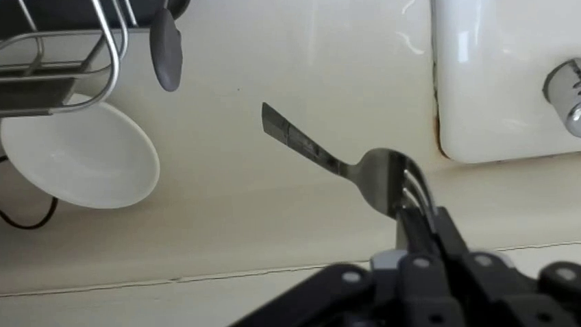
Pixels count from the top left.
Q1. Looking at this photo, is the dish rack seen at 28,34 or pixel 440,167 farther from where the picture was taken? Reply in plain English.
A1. Between pixel 440,167 and the dish rack seen at 28,34, the one that lies farther from the camera is pixel 440,167.

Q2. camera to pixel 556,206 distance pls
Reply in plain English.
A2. Pixel 556,206 sits 450mm from the camera.

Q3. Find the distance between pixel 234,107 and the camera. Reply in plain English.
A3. In this image, the depth of pixel 234,107 is roughly 469mm.

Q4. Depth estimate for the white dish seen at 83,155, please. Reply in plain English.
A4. The distance from the camera to the white dish seen at 83,155 is 506mm.

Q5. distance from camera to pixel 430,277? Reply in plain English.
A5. Pixel 430,277 has a depth from the camera of 116mm.

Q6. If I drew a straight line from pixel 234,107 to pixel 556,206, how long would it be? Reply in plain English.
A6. A string stretched from pixel 234,107 to pixel 556,206 would measure 314mm.

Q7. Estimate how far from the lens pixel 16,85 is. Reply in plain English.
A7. The depth of pixel 16,85 is 375mm.

